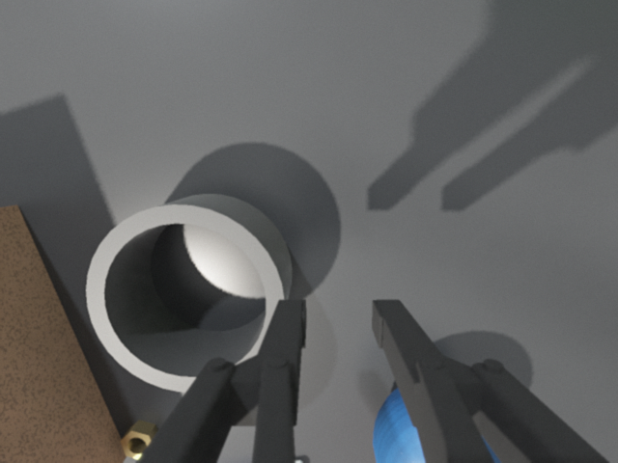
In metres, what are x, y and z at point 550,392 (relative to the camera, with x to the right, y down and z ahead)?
(0.149, 0.099, 0.228)

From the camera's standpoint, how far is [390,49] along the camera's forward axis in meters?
0.191

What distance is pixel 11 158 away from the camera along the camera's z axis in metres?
0.208

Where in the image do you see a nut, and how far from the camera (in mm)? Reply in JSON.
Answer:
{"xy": [135, 444], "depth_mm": 239}

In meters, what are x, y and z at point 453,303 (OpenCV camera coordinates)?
(0.085, 0.043, 0.218)

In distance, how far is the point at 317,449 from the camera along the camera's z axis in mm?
241

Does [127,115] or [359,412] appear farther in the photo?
[359,412]

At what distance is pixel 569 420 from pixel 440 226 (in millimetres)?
152

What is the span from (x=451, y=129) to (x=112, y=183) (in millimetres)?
191

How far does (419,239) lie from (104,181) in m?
0.182

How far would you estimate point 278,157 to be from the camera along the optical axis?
0.669 feet

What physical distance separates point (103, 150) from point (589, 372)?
314 millimetres

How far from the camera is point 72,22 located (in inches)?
7.60

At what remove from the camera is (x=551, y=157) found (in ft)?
0.655

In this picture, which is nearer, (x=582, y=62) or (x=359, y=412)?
(x=582, y=62)

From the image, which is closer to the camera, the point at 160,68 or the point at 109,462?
the point at 160,68

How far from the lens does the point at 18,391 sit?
18.4cm

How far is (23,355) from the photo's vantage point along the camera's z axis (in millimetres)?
191
